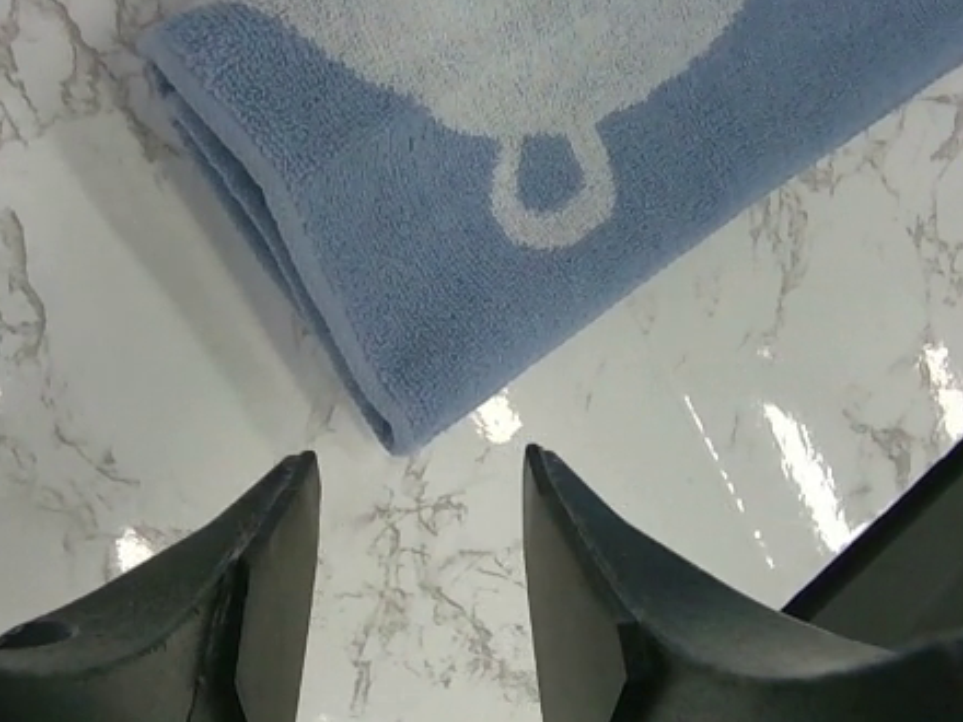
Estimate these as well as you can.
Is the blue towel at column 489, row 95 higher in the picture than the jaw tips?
Yes.

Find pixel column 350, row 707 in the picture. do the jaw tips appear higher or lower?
Higher.

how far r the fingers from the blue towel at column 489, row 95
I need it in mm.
Roughly 106 mm.

